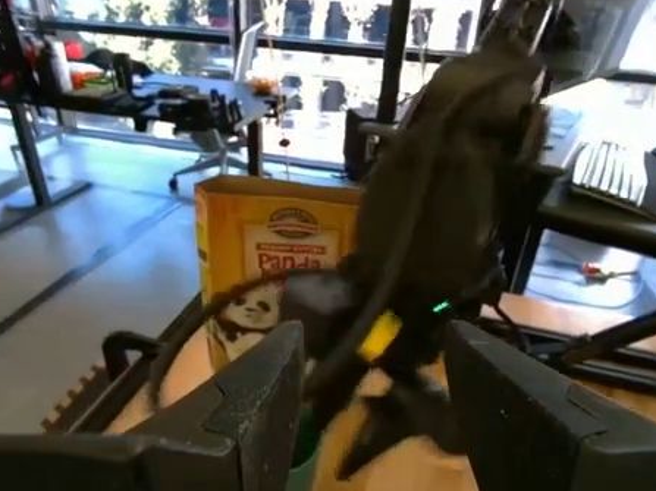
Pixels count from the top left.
Q1. Where along the depth axis is the spot at pixel (554,383), counting from the camera? (Unit: inches)
A1. 2.9

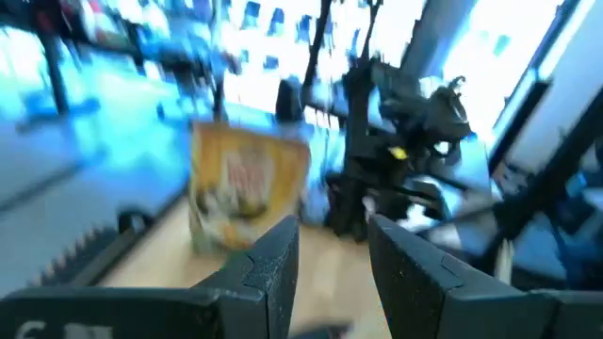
Q2. Where along the depth axis is the spot at pixel (153,56), counting from the camera? (Unit: inches)
A2. 75.1

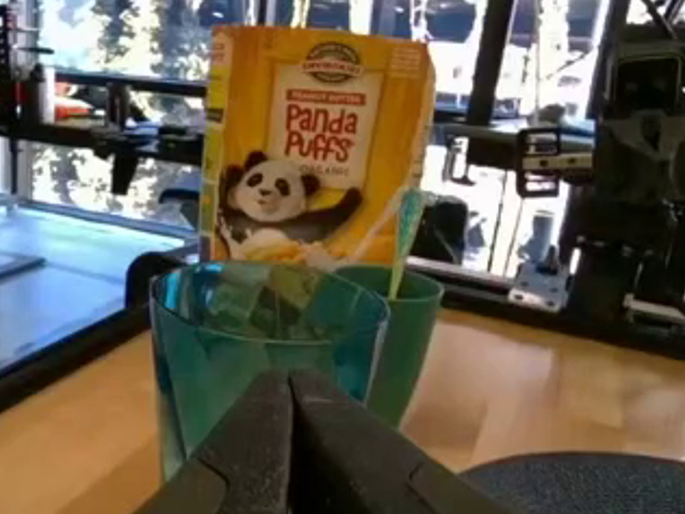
Q3. Where along the depth axis is the spot at pixel (46,469), counting from the camera? (Unit: inches)
A3. 15.3

